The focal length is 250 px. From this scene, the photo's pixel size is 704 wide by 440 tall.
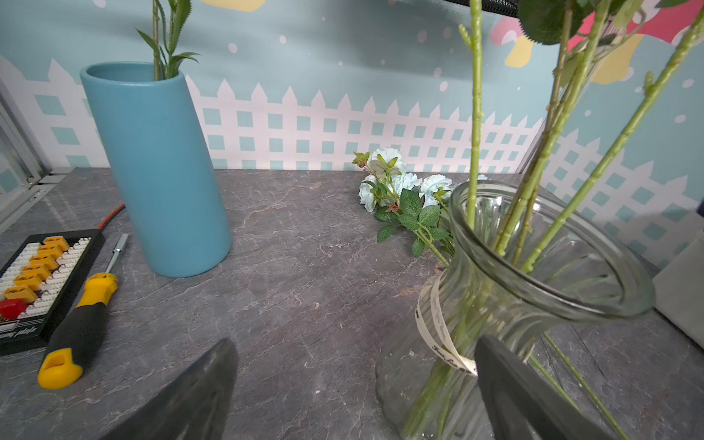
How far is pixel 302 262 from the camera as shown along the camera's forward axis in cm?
36.4

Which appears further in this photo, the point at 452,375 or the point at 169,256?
the point at 169,256

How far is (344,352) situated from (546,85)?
834 millimetres

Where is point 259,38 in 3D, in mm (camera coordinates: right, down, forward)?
(-173, -297, 445)

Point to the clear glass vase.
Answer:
(533, 289)

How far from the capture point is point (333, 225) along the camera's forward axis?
0.441 metres

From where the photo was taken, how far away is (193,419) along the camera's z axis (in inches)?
3.10

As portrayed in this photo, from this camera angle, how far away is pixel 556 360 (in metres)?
0.313

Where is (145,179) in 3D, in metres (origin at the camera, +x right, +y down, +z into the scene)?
(-0.198, -0.030, 0.232)

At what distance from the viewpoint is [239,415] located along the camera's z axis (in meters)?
0.221

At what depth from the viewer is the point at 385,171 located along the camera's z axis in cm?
49.3

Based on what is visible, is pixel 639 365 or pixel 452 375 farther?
pixel 639 365

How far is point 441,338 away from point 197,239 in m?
0.280

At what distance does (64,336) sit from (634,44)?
1.093m

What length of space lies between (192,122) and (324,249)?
232mm

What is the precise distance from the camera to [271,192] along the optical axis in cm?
48.3

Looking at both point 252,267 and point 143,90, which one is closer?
point 143,90

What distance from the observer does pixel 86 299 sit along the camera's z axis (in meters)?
0.251
